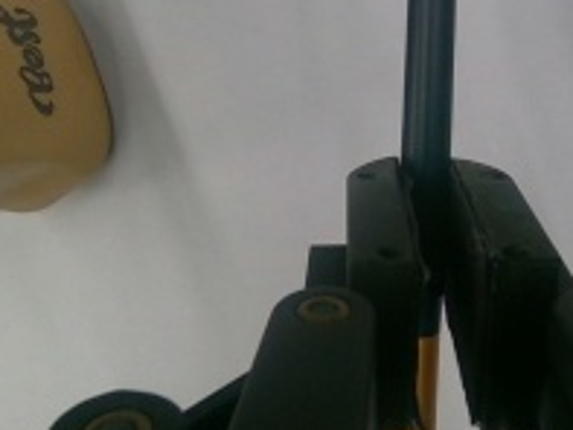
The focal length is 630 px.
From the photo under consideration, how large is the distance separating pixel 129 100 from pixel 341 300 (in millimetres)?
169

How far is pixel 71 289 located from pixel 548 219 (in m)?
0.18

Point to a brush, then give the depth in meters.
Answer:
[431,33], 0.090 meters

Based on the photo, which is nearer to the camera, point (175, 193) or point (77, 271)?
point (175, 193)

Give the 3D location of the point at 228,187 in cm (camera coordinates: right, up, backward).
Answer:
(-1.9, 0.9, -21.8)

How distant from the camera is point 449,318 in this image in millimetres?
92

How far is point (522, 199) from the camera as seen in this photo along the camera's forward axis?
0.288 feet

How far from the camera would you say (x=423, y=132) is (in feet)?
0.31

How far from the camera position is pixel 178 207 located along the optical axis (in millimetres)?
229

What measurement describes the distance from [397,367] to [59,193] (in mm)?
171

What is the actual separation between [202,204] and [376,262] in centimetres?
15.4

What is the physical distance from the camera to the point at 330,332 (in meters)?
0.07

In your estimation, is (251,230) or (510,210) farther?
(251,230)

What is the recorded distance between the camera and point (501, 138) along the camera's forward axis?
17.4 centimetres

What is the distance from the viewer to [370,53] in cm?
18.4

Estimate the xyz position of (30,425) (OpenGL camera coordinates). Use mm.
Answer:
(-112, -94, -296)

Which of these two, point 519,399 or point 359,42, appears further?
point 359,42

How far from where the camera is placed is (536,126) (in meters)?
0.17
